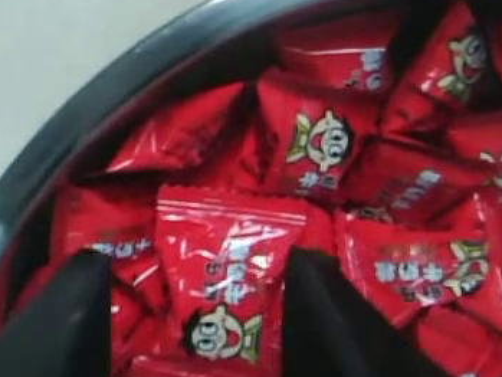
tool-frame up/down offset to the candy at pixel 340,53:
3cm up
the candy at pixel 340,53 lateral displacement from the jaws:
3cm right
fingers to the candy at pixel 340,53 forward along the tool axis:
4cm
